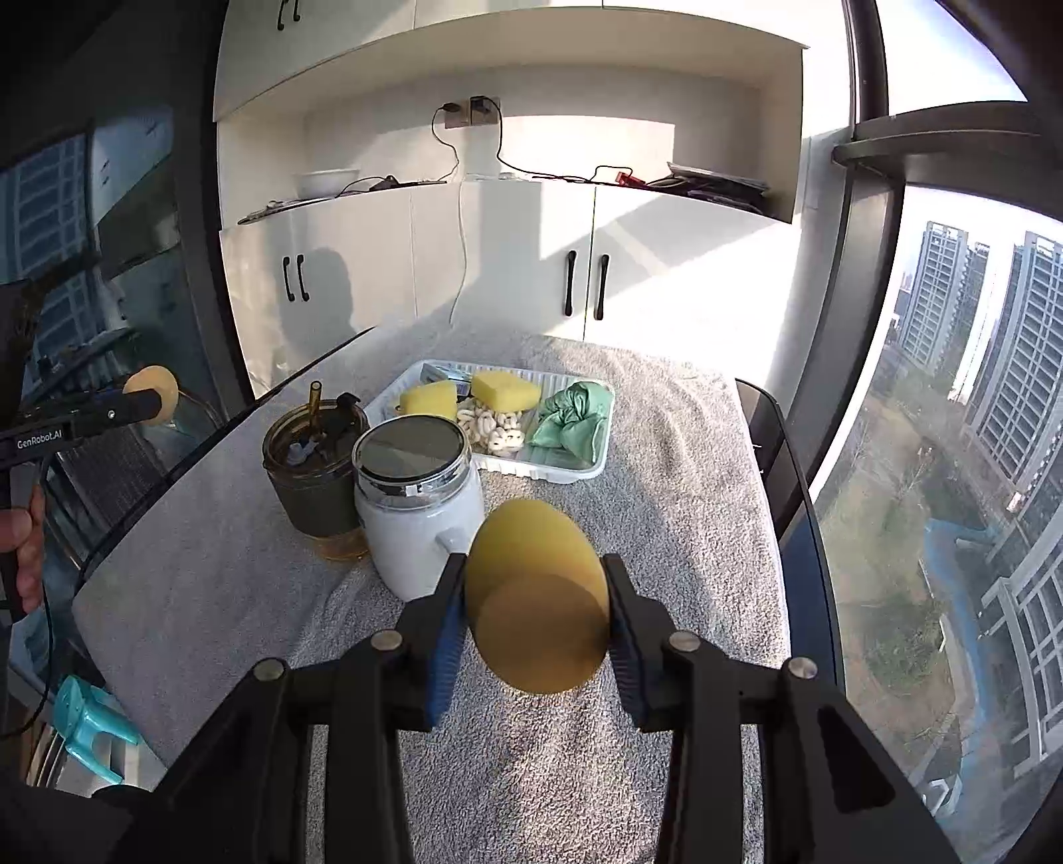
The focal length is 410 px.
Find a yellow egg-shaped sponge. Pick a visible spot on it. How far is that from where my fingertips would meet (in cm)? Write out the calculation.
Where the fingertips would meet: at (536, 574), depth ≈ 12.9 cm
Yellow egg-shaped sponge: at (537, 595), depth ≈ 9.0 cm
Ahead = object depth - fingertip depth = 9.0 - 12.9 = -3.9 cm
Right of the fingertips ≈ 0.0 cm
Down from the fingertips ≈ -0.6 cm
Total distance = √(ahead² + right² + down²) = √((-3.9)² + 0.0² + (-0.6)²) = 3.9 cm
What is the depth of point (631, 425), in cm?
48.7
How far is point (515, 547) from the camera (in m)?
0.100
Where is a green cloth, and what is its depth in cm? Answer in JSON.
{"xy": [570, 418], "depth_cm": 41.9}
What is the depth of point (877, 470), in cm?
62.6
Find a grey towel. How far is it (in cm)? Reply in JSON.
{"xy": [515, 778], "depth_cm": 18.7}
